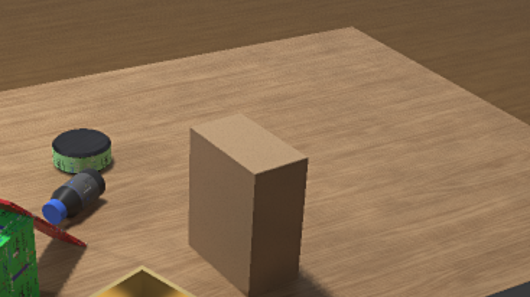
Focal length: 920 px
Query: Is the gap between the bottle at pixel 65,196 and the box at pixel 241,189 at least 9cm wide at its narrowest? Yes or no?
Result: Yes
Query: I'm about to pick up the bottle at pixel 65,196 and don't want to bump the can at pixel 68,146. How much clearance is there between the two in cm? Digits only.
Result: 4
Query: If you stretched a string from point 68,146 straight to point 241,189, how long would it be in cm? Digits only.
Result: 38
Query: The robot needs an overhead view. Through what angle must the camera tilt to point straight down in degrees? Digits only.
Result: 62
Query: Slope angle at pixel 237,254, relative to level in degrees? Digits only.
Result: 90
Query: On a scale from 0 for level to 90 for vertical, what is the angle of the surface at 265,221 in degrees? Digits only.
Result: 90
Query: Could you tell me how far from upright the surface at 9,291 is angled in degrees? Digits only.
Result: 0
